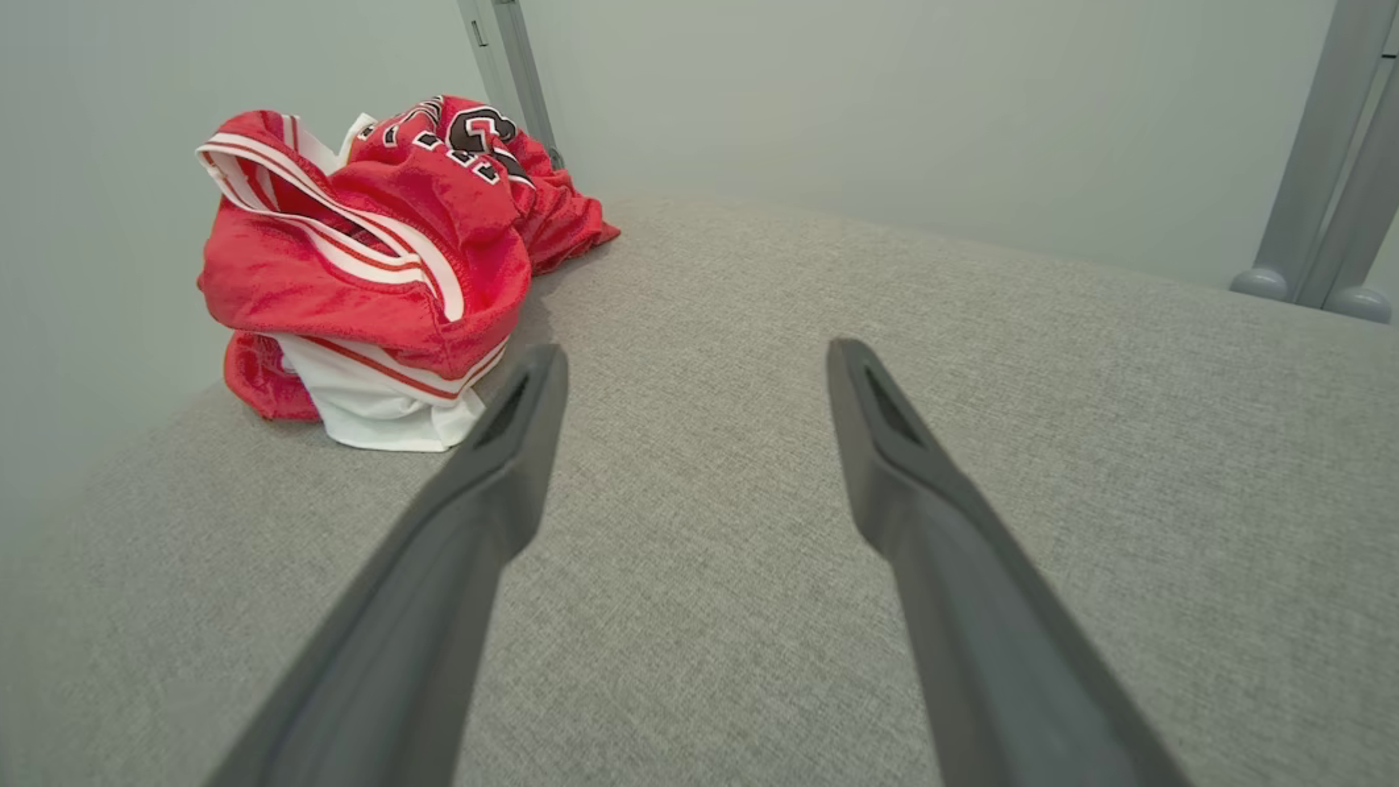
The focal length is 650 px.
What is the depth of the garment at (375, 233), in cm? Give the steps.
Real span ≈ 21.8 cm
Opposite edges: (247, 402), (474, 103)
Apparent span = √((474 − 247)² + (402 − 103)²) = 375 px
Distance = focal length × real span ÷ apparent span = 650 × 21.8 ÷ 375 = 37.8 cm
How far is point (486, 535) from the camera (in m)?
0.076
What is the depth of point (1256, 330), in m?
0.283
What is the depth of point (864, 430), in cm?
8.8
